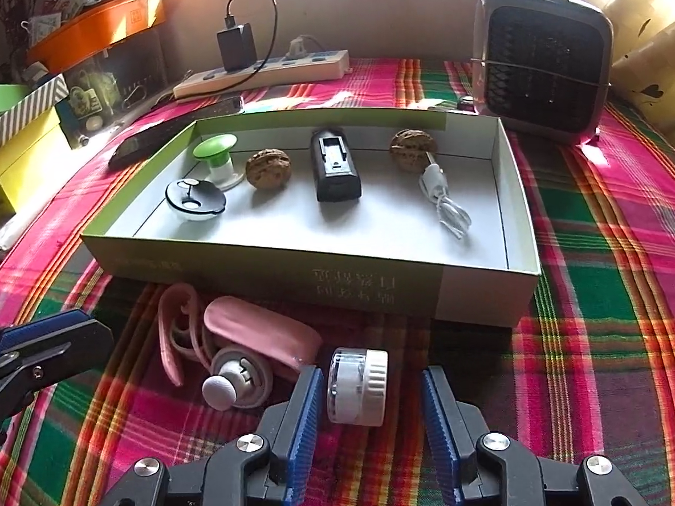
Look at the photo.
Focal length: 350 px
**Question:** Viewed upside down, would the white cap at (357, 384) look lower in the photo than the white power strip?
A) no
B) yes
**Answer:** A)

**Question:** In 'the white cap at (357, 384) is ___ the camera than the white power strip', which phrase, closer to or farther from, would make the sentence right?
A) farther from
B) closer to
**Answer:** B)

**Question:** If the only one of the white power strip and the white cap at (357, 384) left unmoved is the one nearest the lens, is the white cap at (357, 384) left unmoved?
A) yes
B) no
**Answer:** A)

